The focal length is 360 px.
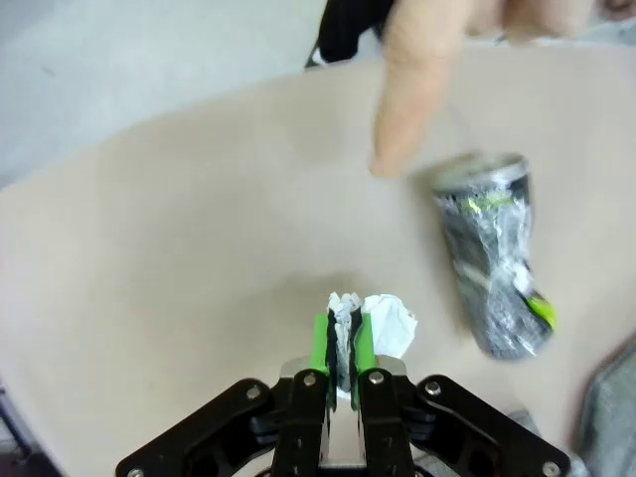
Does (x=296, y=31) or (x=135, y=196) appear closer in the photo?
(x=135, y=196)

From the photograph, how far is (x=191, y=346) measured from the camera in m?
0.19

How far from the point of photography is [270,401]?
0.10 m

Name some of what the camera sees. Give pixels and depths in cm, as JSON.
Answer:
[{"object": "paper ball", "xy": [388, 323], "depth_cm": 15.3}]

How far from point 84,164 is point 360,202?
15.1cm

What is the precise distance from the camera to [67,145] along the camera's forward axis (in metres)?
0.93

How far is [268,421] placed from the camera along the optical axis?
99 mm

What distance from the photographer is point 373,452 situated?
78 mm

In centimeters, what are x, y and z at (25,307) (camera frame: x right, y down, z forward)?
(-18.5, 3.9, 16.8)

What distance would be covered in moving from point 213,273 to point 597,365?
0.34 meters

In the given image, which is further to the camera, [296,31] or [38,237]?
[296,31]

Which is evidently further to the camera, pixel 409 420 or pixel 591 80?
pixel 591 80

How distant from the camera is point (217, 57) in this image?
964mm

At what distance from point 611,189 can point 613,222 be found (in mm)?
27

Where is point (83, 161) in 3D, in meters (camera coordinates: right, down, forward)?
(-0.127, -0.045, 0.160)

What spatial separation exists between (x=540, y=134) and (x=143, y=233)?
24.5cm

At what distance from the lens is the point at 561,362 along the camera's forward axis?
0.24 m

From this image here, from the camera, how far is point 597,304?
23.5 centimetres
